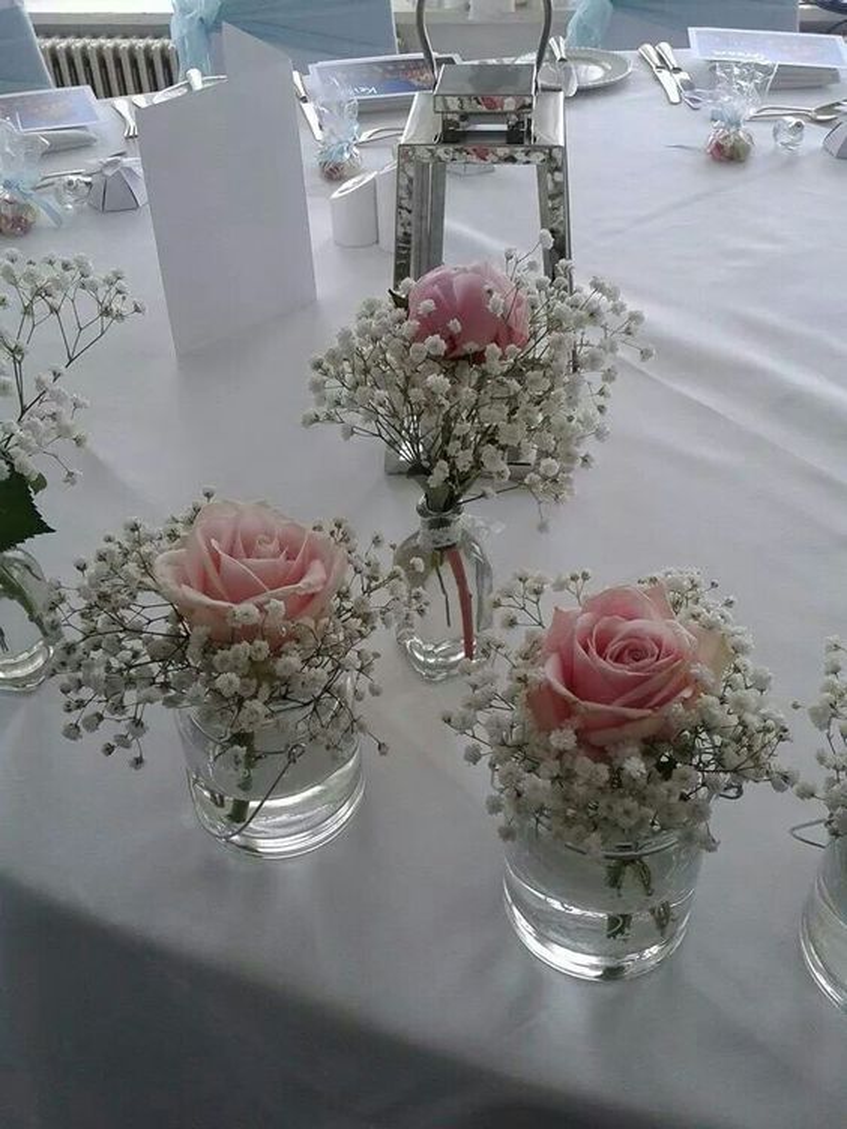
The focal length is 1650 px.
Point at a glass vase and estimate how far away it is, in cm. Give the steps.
Position in the image: (599, 903)
Opposite edges: (505, 897), (690, 907)
Apparent size = sqrt((690 - 505)**2 + (907 - 897)**2) = 185 px
True size ~ 9.2 cm
Distance = focal length * true size / apparent size = 1650 * 9.2 / 185 = 82.1 cm
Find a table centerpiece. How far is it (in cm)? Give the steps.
Position in the image: (475, 412)
Opposite edges: (412, 664), (542, 231)
Apparent size = sqrt((542 - 412)**2 + (664 - 231)**2) = 452 px
True size ~ 23.4 cm
Distance = focal length * true size / apparent size = 1650 * 23.4 / 452 = 85.4 cm
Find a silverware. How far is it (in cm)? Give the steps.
Position in the image: (807, 113)
Opposite edges: (753, 113), (846, 113)
Apparent size = 846 - 753 = 93 px
True size ~ 8.1 cm
Distance = focal length * true size / apparent size = 1650 * 8.1 / 93 = 143.7 cm
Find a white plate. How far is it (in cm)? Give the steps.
Position in the image: (586, 68)
Opposite edges: (517, 62), (631, 66)
Apparent size = sqrt((631 - 517)**2 + (66 - 62)**2) = 114 px
True size ~ 10.6 cm
Distance = focal length * true size / apparent size = 1650 * 10.6 / 114 = 153.4 cm
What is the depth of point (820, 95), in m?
1.482
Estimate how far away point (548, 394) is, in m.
0.848
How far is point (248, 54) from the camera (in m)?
1.109
